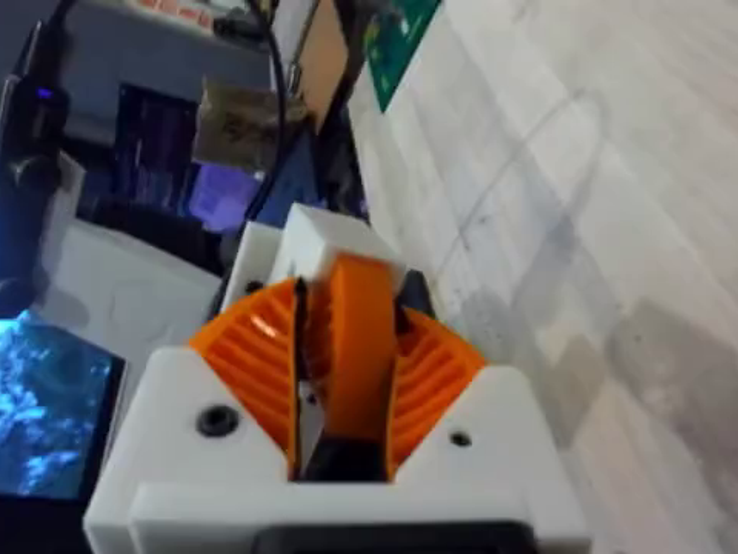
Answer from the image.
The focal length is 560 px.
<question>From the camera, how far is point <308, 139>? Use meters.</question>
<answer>0.831 meters</answer>
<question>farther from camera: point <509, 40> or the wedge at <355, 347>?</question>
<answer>Point <509, 40></answer>
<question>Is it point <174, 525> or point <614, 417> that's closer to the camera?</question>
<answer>Point <174, 525></answer>
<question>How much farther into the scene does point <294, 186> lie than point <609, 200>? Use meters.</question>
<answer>0.572 meters</answer>
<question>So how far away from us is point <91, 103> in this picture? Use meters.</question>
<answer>2.640 meters</answer>
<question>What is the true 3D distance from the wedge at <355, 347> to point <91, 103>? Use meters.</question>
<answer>2.941 meters</answer>
